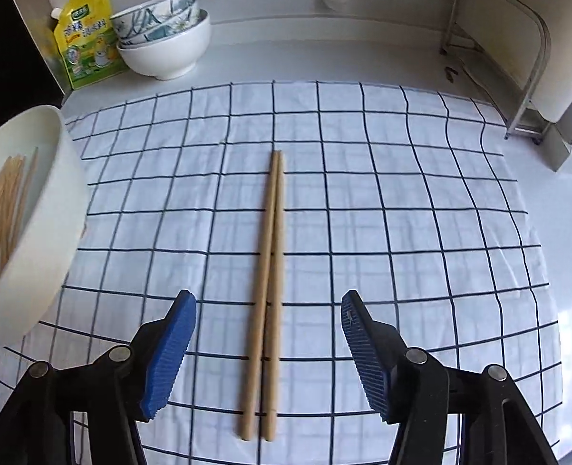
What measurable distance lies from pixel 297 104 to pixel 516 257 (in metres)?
0.264

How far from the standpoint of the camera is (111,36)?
0.333 m

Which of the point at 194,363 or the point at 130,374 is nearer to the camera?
the point at 130,374

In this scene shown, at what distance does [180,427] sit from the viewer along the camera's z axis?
0.158 m

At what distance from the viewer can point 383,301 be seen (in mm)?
200

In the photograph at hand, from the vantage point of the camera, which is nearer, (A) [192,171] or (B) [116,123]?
(A) [192,171]

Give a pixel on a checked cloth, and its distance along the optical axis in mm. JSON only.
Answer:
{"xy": [386, 201], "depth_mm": 239}

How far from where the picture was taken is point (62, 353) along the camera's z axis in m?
0.178

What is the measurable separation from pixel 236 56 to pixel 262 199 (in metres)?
0.273

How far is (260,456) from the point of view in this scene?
150 mm

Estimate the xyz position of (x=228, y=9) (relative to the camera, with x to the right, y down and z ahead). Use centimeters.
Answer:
(-8.3, -34.4, 35.0)

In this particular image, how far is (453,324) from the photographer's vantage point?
18.6 cm

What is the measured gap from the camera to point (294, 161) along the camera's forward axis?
0.263m

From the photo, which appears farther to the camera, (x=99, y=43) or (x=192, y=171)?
(x=99, y=43)

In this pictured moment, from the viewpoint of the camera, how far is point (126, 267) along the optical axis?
0.216 meters

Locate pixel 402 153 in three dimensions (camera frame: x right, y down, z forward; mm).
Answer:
(116, -76, 264)

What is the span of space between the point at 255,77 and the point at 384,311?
0.314 meters

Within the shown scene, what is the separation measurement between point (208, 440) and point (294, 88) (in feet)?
1.054
